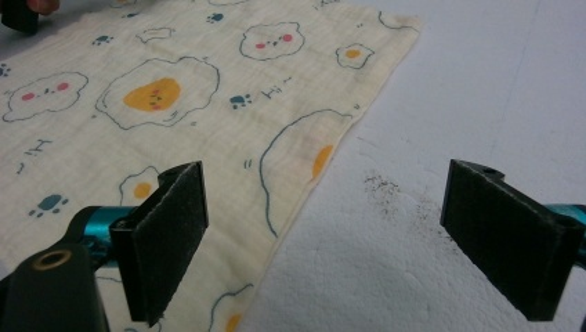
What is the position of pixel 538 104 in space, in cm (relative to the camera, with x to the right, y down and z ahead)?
(14.5, -3.6, 17.6)

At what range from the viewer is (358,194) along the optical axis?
5.79 inches

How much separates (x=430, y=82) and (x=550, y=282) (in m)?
0.158

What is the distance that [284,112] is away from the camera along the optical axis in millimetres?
187

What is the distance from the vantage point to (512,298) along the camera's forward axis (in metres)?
0.071

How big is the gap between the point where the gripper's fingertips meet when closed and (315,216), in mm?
34

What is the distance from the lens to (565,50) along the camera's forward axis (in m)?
0.206

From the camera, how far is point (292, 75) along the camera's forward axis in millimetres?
209

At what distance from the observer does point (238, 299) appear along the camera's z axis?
0.121 meters

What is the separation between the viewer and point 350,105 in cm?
18.6

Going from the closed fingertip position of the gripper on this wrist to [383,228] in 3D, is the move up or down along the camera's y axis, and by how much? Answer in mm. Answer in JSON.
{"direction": "down", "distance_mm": 22}

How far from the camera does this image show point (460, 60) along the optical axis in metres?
0.207

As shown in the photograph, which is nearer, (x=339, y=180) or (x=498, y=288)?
(x=498, y=288)

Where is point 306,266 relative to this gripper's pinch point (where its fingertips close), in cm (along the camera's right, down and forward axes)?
(-0.3, 3.6, 1.5)

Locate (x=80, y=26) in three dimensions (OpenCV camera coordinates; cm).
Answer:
(-19.7, -12.9, 27.7)

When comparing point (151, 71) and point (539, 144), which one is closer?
point (539, 144)

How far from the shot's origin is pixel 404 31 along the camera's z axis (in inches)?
9.24

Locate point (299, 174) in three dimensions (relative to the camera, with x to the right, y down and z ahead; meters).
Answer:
(0.003, 0.005, 0.157)

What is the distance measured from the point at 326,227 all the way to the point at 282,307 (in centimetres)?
3.9

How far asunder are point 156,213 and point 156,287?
0.017 m

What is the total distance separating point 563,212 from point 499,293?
0.063m

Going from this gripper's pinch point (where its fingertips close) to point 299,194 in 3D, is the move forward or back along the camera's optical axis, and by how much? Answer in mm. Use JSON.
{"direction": "forward", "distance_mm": 37}

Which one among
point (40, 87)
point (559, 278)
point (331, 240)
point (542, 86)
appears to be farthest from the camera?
point (40, 87)

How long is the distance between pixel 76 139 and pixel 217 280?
13.4 cm

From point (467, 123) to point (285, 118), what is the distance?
0.105 m

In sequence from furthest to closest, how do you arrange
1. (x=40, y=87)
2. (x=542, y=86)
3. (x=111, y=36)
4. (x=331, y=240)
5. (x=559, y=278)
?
(x=111, y=36)
(x=40, y=87)
(x=542, y=86)
(x=331, y=240)
(x=559, y=278)

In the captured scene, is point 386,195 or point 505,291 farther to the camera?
point 386,195
